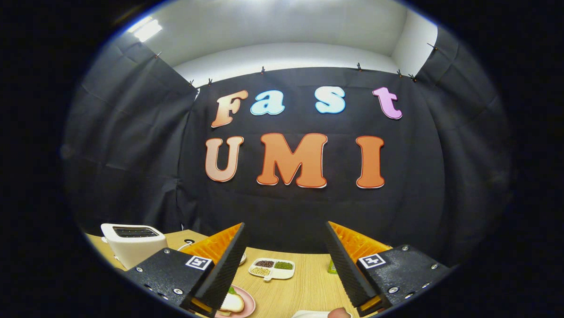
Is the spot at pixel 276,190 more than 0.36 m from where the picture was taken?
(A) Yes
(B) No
(A)
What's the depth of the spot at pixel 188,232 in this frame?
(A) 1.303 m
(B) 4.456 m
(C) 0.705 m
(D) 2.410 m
(C)
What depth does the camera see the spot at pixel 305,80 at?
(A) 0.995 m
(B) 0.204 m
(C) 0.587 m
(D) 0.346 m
(A)
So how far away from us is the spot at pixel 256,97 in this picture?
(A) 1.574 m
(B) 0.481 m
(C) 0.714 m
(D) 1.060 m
(D)
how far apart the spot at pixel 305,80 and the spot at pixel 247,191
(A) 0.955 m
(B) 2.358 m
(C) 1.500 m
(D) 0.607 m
(A)
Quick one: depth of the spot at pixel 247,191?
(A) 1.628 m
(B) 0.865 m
(B)
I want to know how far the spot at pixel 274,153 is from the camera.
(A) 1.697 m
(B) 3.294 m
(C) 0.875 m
(C)
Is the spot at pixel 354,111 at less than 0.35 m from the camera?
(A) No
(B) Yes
(A)
